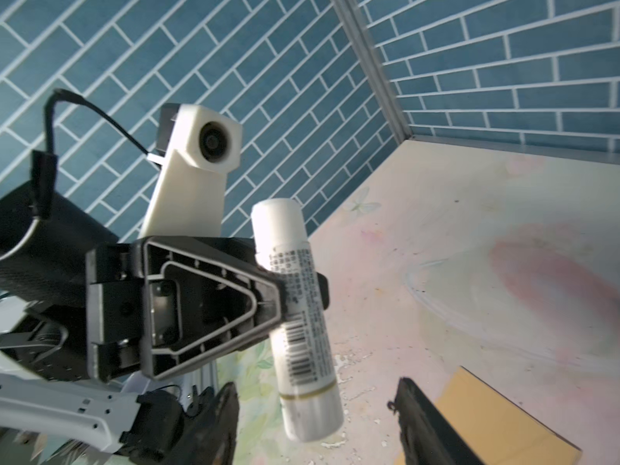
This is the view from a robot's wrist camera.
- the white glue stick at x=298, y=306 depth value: 10.5 cm
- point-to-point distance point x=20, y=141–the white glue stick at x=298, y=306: 65.7 cm
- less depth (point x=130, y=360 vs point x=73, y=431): point x=130, y=360
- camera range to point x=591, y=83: 35.1 cm
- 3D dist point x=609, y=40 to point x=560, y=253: 23.9 cm
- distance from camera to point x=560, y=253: 32.4 cm
